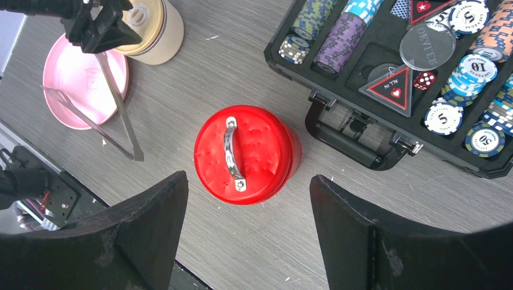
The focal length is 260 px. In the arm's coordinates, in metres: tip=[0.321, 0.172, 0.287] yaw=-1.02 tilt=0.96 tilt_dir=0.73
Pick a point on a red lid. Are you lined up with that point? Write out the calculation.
Red lid: at (262, 144)
Spot straight below the gripper: (278, 173)
Gap right in the image ≈ -0.015 m
Gap up in the image ≈ 0.028 m
Image right, in the arm's axes = (cos(yaw), sin(yaw)) = (cos(-1.02), sin(-1.02)) = (0.523, -0.852)
Image up, in the arm's axes = (-sin(yaw), cos(yaw)) = (0.852, 0.523)
Move = gap right · image right + gap up · image up = -0.015 · (0.523, -0.852) + 0.028 · (0.852, 0.523) = (0.016, 0.027) m
New position = tip + move = (0.321, 0.172) + (0.016, 0.027) = (0.337, 0.199) m
Distance to move = √(0.016² + 0.027²) = 0.031 m
Lined up (within 0.02 m)? 0.031 ≥ 0.02, so no
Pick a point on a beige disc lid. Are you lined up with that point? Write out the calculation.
Beige disc lid: at (143, 18)
Spot straight below the gripper: (278, 173)
Gap right in the image ≈ -0.222 m
Gap up in the image ≈ 0.237 m
Image right, in the arm's axes = (cos(yaw), sin(yaw)) = (cos(-1.02), sin(-1.02)) = (0.523, -0.852)
Image up, in the arm's axes = (-sin(yaw), cos(yaw)) = (0.852, 0.523)
Move = gap right · image right + gap up · image up = -0.222 · (0.523, -0.852) + 0.237 · (0.852, 0.523) = (0.086, 0.313) m
New position = tip + move = (0.321, 0.172) + (0.086, 0.313) = (0.407, 0.485) m
Distance to move = √(0.086² + 0.313²) = 0.325 m
Lined up (within 0.02 m)? 0.325 ≥ 0.02, so no
